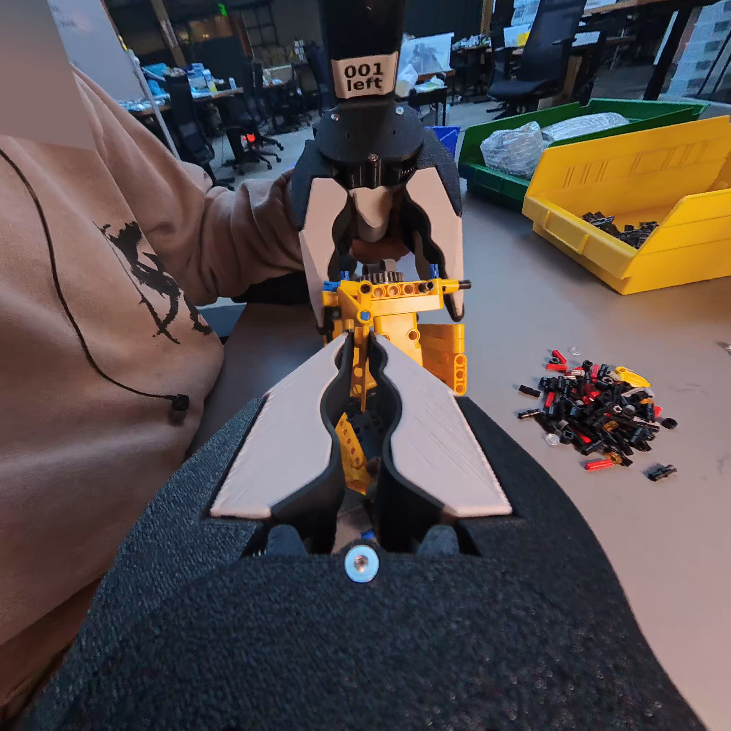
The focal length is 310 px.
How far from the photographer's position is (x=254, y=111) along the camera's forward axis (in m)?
4.017

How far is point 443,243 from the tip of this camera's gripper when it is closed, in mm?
82

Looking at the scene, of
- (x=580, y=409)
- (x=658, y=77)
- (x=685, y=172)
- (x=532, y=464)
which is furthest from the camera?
(x=658, y=77)

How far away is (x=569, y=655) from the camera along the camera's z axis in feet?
0.138

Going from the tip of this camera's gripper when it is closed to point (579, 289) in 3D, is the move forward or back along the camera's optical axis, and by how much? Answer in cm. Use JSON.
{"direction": "forward", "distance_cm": 19.3}

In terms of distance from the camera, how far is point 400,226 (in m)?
0.240

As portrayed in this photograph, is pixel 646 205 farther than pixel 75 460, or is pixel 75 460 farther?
pixel 646 205

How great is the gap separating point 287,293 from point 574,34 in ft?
12.650

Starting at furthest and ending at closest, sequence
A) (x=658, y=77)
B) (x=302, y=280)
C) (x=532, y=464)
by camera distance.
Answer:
1. (x=658, y=77)
2. (x=302, y=280)
3. (x=532, y=464)

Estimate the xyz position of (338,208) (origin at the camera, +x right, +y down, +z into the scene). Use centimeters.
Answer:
(-1.7, -9.9, 19.3)

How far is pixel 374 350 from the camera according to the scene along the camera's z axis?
0.415ft

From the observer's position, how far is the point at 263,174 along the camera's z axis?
397.4 centimetres

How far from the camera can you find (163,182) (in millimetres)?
307

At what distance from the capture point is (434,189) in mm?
194

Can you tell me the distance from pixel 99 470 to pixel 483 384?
27.6 cm

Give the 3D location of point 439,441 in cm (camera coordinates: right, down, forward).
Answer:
(1.9, 2.0, 8.0)

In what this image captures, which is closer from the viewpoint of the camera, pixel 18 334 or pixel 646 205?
pixel 18 334

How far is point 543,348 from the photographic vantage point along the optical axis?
0.949 ft

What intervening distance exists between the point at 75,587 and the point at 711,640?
1.031ft

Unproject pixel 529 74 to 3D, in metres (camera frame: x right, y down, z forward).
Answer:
(1.546, -2.745, 2.892)

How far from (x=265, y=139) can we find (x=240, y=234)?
5107 mm

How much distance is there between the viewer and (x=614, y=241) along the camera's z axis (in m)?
0.310

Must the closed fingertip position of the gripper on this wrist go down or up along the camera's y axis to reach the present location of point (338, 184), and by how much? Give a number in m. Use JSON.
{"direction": "up", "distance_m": 0.102}

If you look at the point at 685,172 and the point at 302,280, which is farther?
the point at 685,172

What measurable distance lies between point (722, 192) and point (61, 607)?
0.531m

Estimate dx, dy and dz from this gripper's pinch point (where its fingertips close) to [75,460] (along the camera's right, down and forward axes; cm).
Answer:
(-15.9, 6.6, 1.5)

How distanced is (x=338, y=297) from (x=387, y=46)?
14.9 cm
